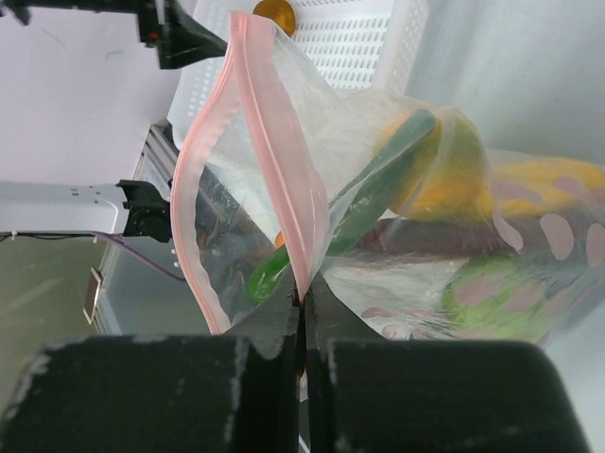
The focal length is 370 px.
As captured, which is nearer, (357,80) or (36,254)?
(357,80)

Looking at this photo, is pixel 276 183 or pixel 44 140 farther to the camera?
pixel 44 140

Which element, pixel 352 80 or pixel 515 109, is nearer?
pixel 515 109

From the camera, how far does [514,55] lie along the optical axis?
34.2cm

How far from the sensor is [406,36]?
1.096 feet

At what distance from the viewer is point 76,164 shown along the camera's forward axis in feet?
2.581

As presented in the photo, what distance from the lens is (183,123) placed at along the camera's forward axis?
22.10 inches

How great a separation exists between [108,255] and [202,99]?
62.4 cm

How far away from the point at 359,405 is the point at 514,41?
0.411 meters

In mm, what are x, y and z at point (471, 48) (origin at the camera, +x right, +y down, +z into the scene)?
(165, -182, 369)

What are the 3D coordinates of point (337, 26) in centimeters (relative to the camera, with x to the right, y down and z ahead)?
(3.9, -26.4, 47.8)

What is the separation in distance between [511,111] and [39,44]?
736mm

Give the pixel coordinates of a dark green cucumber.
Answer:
[378,184]

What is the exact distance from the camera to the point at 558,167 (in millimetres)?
304

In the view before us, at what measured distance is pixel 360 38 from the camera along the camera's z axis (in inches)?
17.83

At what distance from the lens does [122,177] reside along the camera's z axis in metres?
0.868

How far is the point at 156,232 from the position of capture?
1.939 feet

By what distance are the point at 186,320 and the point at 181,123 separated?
1.204 feet
